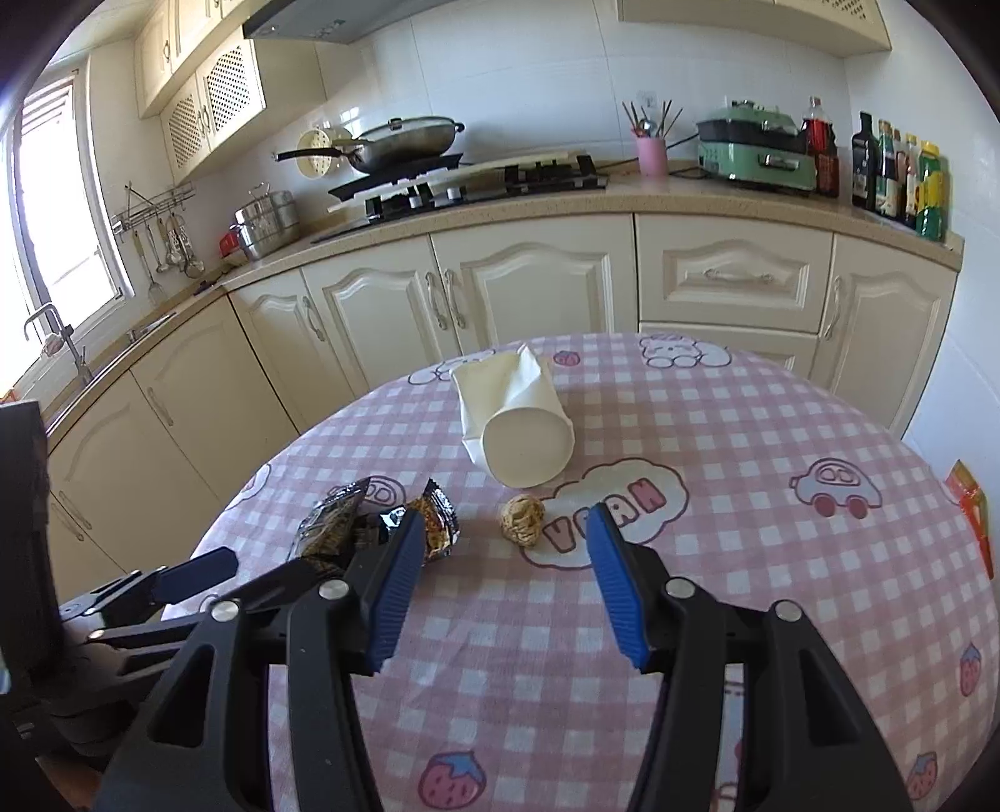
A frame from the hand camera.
Please check if the brownish paper ball's width goes beyond 5 centimetres. True or false?
false
When you look at this picture and think about how far things are from the camera, which would you say is nearer, the smaller printed wrapper at pixel column 441, row 522 or the green appliance?
the smaller printed wrapper
Between the pink utensil pot and the brownish paper ball, which is further from where the shot was taken?
the pink utensil pot
What's the distance from my viewpoint to the crushed white paper cup in centimetres? Spell it out.
twenty centimetres
